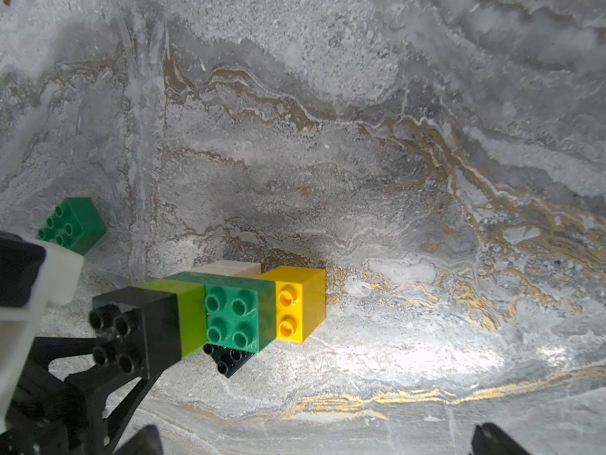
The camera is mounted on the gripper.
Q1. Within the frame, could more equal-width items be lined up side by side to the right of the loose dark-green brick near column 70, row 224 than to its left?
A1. yes

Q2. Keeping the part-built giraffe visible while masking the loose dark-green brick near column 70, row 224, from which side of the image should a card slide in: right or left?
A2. left

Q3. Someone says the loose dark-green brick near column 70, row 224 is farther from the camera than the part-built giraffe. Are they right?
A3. yes

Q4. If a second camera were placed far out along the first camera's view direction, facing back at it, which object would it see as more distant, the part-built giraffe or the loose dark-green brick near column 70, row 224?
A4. the part-built giraffe

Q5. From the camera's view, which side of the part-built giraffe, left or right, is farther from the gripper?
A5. left

